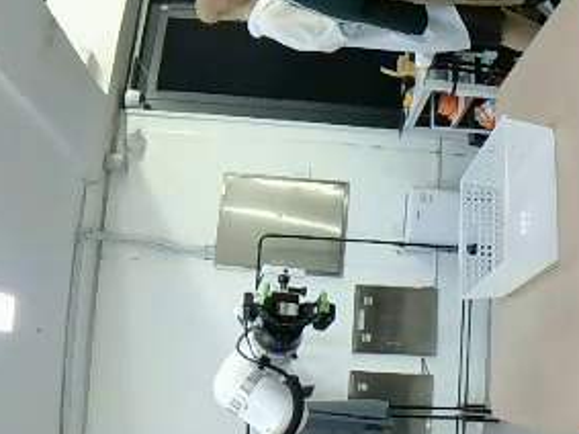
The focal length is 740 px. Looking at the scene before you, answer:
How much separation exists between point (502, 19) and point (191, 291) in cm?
238.8

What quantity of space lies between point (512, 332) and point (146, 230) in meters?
3.379

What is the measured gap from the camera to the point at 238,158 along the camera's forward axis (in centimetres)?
438.8

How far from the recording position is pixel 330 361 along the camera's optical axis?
4.064 meters

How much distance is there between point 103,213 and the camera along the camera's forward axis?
4.255 metres

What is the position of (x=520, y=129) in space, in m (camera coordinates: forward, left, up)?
(0.948, -0.304, 0.118)

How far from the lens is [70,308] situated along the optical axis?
384.0 centimetres

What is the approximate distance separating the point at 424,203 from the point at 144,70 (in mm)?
1903

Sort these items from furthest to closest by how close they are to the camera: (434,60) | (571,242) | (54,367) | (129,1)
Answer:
(129,1)
(54,367)
(434,60)
(571,242)

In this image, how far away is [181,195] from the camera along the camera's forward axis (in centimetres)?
431.7

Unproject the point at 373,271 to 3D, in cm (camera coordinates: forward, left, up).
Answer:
(415.9, -46.8, -30.5)

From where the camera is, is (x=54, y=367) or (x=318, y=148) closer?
(x=54, y=367)

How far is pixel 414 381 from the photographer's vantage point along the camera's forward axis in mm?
4013

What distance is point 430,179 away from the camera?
171.91 inches

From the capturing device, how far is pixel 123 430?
3.987 m

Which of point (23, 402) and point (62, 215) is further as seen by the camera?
point (62, 215)

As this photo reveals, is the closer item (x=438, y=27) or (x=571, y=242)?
(x=571, y=242)

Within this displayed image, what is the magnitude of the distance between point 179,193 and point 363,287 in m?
1.197

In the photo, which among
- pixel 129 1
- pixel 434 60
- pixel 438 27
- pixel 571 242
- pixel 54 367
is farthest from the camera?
pixel 129 1

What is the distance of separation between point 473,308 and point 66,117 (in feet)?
7.993

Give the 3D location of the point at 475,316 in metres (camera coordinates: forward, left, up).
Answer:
(4.079, -1.044, -0.561)

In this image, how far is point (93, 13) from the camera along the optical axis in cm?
412.2

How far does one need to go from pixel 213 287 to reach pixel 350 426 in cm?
109.0
